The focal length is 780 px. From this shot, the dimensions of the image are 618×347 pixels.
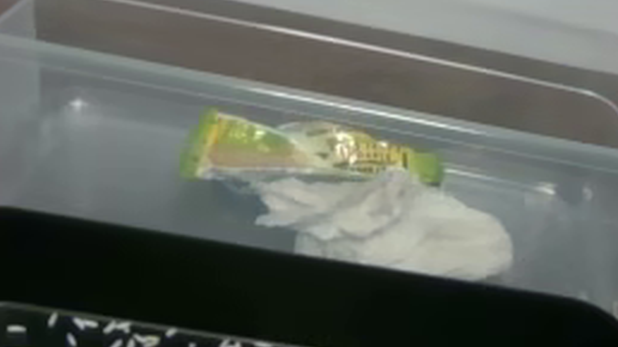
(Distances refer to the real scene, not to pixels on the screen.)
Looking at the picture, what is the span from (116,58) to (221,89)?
40 millimetres

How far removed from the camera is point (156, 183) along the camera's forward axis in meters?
0.319

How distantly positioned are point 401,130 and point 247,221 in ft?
0.256

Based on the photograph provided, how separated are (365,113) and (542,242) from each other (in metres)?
0.095

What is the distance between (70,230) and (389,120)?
12.9cm

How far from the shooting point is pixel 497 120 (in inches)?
16.86

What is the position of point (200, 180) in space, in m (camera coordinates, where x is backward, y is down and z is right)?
(-0.315, 0.003, -0.042)

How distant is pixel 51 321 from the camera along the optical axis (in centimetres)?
32.4

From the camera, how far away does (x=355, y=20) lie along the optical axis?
41.0cm

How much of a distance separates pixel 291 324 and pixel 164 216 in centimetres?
6.8

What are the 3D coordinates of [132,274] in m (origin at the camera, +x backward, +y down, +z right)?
(-0.318, 0.039, -0.068)

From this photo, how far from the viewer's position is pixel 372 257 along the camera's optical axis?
13.06 inches

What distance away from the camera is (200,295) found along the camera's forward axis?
0.319m

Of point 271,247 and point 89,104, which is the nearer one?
point 89,104

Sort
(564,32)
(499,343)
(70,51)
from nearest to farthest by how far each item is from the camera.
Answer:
(70,51) < (499,343) < (564,32)

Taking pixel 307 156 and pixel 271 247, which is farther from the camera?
pixel 271 247

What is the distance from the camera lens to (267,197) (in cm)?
31.8

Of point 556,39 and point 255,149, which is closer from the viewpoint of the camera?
point 255,149

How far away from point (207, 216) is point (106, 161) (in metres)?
0.045

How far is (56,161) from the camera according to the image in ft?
1.058

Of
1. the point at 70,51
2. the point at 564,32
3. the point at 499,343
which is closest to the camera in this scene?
the point at 70,51

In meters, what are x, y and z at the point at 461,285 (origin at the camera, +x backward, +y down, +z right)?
(-0.305, 0.045, 0.061)

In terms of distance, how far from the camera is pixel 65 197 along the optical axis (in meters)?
0.333
